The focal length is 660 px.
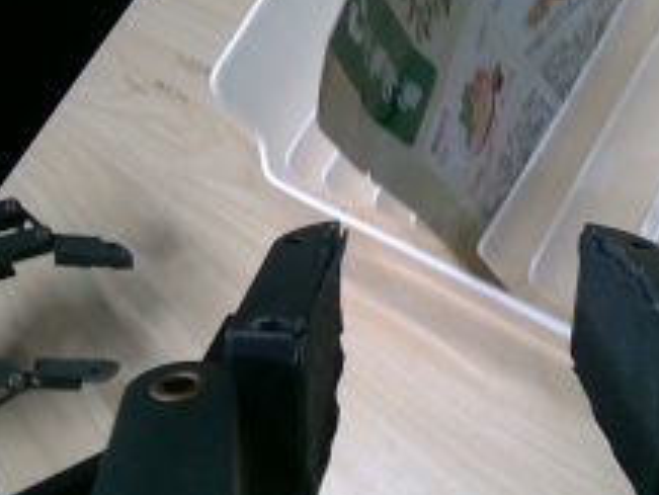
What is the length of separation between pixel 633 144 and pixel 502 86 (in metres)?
0.06

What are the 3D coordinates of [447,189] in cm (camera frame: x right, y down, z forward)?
(3.4, -1.6, 18.4)

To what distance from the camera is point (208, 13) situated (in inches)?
19.30

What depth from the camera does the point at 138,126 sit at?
48.7 centimetres

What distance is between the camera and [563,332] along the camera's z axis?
19.9cm

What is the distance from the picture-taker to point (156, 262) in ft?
1.37

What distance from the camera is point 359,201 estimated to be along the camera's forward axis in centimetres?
28.1

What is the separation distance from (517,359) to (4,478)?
1.092 ft

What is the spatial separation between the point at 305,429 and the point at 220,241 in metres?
0.32

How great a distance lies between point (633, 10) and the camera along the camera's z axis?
0.22 meters

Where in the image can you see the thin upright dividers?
[602,135]

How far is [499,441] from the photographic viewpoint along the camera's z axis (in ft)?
0.83

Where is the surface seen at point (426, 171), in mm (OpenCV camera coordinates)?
(26, -20, 172)

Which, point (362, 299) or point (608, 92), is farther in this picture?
point (362, 299)

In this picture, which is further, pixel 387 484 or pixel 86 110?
pixel 86 110

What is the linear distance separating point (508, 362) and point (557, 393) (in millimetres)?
23

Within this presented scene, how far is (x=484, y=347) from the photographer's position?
269mm

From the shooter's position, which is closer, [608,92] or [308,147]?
[608,92]
